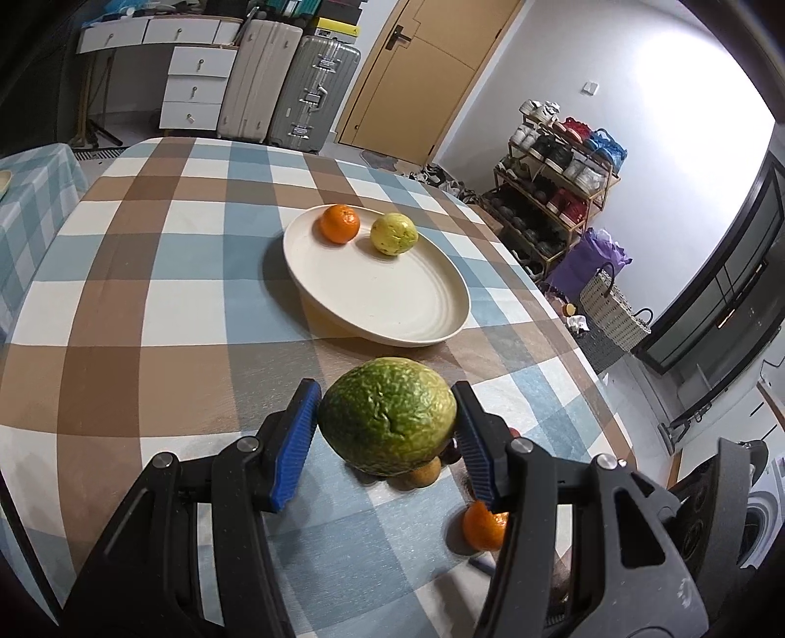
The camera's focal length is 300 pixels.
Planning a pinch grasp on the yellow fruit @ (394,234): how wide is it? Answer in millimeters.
61
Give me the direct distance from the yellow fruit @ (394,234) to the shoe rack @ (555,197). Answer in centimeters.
177.4
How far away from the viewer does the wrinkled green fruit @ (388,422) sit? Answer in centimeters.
9.4
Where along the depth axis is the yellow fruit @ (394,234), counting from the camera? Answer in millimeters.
375
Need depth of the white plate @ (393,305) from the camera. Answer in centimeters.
34.6
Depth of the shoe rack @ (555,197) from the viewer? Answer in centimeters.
162.7
